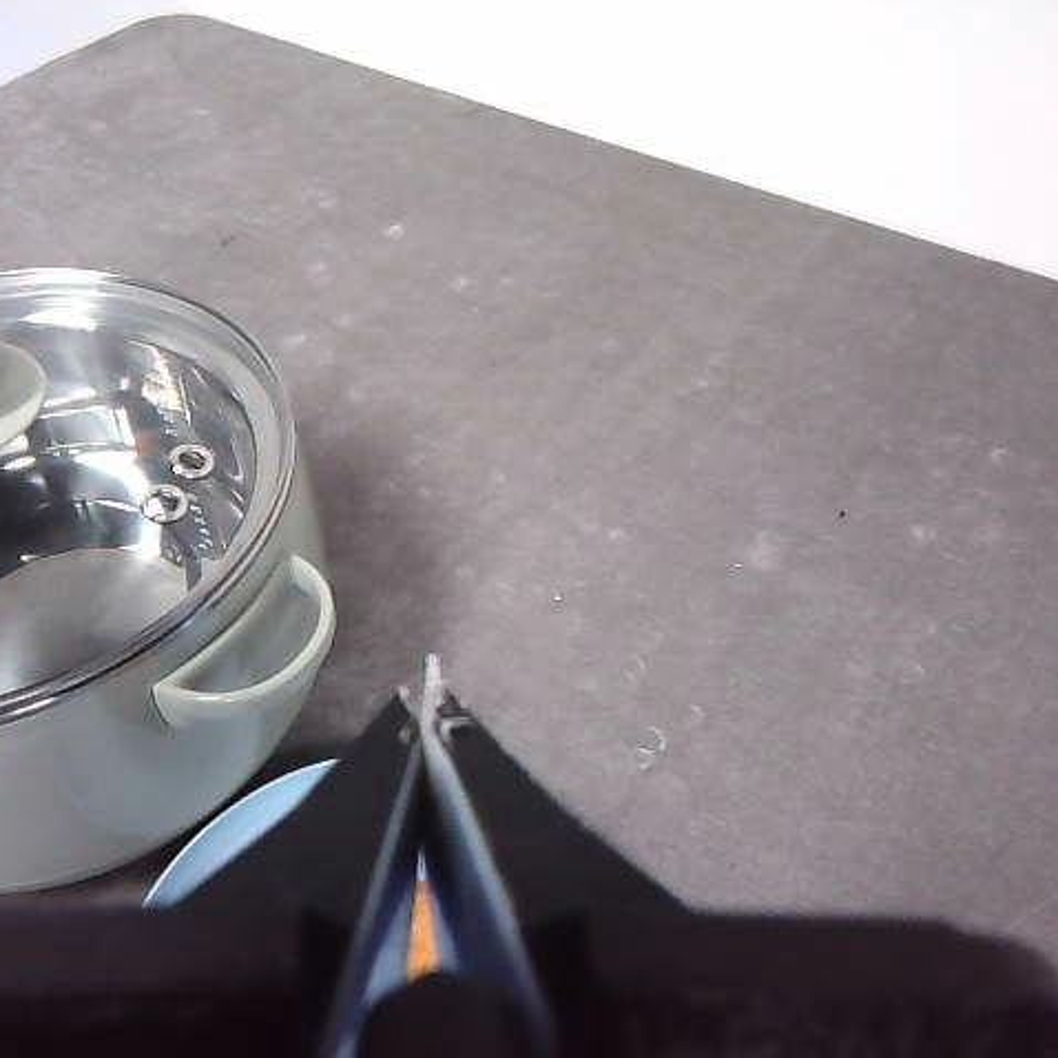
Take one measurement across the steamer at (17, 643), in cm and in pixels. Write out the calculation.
True size ≈ 25.2 cm
Opposite edges: (17, 271), (17, 890)
Apparent size = 890 - 271 = 619 px
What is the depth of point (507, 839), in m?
0.09
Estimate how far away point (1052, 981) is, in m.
0.06
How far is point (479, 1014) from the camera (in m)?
0.08
